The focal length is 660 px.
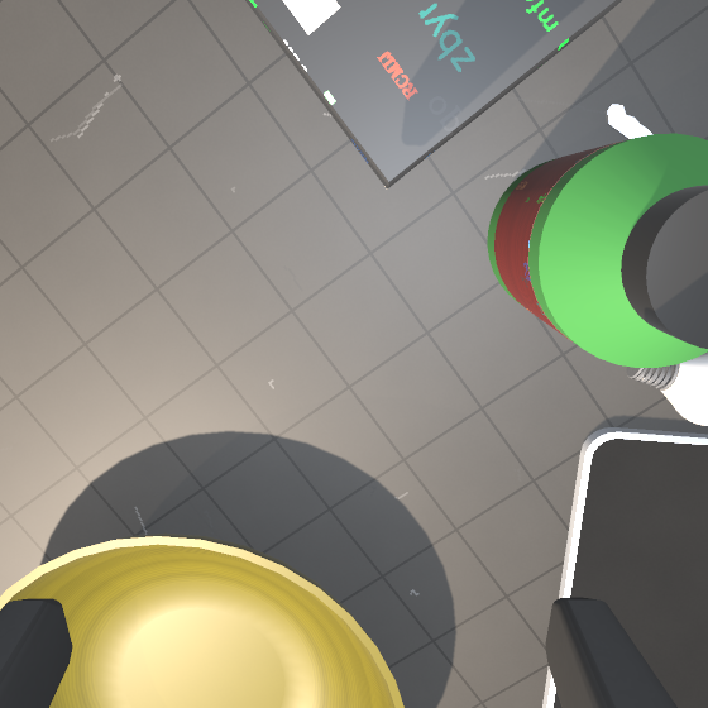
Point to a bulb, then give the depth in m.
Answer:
[680, 386], 0.216 m

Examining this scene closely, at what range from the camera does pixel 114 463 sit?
251 millimetres

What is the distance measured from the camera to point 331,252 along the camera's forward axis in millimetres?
230

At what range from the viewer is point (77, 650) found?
0.261m

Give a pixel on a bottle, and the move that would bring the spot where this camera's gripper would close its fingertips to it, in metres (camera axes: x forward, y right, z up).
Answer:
(612, 248), offset (0.044, 0.059, 0.059)

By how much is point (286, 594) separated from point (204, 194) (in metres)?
0.149

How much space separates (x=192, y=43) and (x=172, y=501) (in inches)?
6.41

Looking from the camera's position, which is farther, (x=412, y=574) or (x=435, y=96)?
(x=412, y=574)

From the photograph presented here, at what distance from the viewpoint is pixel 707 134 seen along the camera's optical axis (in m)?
0.217

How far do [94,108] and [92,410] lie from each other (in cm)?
10.7

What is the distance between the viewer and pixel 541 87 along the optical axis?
0.216 metres

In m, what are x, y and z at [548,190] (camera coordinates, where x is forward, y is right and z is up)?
(0.162, 0.047, 0.040)

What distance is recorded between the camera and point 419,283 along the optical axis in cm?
23.2

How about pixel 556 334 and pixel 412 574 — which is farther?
pixel 412 574

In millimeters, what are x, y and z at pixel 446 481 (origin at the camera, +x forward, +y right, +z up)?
(247, 35, -47)

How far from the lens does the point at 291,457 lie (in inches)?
9.75

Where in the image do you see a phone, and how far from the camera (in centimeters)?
(645, 549), 24.1 centimeters

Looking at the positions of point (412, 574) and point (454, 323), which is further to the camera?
point (412, 574)

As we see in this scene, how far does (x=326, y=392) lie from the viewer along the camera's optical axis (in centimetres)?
24.2

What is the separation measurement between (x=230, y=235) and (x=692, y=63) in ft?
0.527
